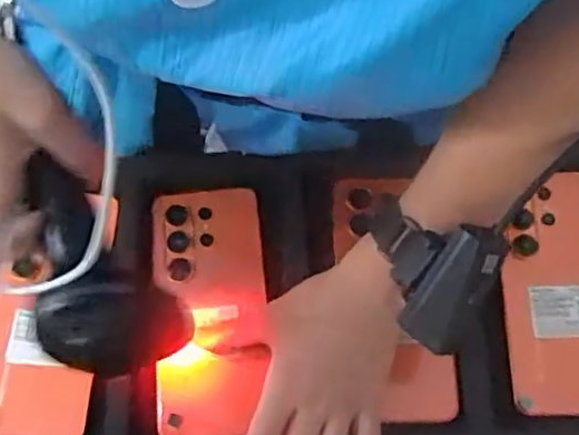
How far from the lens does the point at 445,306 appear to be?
0.36 m

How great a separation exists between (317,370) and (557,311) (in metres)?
0.18

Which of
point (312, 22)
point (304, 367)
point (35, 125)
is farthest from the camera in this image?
point (304, 367)

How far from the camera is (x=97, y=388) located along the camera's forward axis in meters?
0.46

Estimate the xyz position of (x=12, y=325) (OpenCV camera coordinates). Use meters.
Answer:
(-0.187, 0.072, 0.472)

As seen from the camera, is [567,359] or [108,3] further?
[567,359]

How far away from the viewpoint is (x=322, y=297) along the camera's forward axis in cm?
43.3

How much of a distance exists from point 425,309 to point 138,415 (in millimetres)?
204

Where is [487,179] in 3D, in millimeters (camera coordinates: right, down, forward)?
(109, -21, 378)

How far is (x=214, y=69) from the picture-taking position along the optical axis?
32.6 cm

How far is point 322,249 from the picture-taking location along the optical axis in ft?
1.62

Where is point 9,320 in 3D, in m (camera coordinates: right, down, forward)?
(-0.190, 0.070, 0.475)

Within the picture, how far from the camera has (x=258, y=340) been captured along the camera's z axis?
1.455 ft

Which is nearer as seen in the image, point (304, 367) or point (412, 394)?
point (304, 367)

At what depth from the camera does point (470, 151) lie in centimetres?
38.7

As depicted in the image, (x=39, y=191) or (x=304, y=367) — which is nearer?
(x=39, y=191)

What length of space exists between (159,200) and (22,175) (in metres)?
0.14

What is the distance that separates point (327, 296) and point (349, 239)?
0.245 feet

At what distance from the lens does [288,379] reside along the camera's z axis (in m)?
0.42

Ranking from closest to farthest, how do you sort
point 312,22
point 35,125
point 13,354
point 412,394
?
point 312,22
point 35,125
point 13,354
point 412,394

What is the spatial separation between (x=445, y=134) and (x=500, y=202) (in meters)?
0.06

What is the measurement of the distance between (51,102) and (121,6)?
0.09 metres

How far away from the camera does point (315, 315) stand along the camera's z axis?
0.43 m
